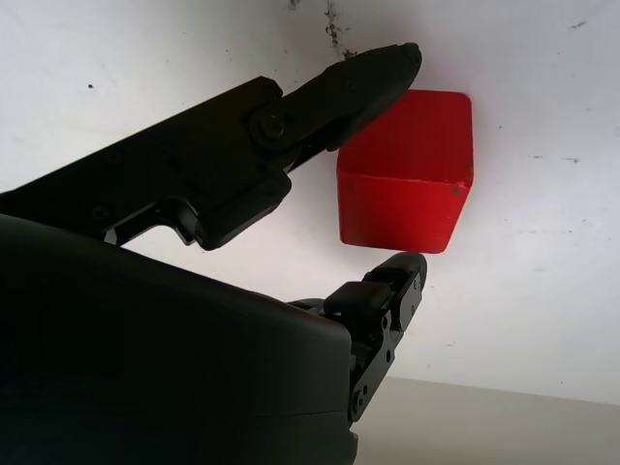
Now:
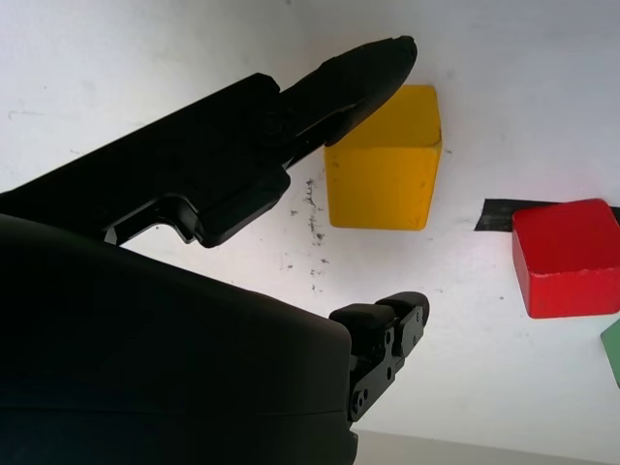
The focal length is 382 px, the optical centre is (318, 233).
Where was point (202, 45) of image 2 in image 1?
out of view
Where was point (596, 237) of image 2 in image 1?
out of view
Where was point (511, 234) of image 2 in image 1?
out of view
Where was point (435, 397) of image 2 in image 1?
[524, 342]
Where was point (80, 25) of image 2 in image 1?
out of view
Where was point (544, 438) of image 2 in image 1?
out of view
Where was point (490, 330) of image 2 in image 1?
out of view
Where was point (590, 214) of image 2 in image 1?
out of view
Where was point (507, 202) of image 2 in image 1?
out of view
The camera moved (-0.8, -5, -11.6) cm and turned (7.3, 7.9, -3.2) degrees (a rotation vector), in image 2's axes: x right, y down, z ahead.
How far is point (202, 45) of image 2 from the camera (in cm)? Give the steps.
Match in image 1: out of view, so can't triangulate
Estimated depth ≈ 17.7 cm
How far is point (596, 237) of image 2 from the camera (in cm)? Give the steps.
Match in image 1: out of view, so can't triangulate
Estimated depth ≈ 19.7 cm
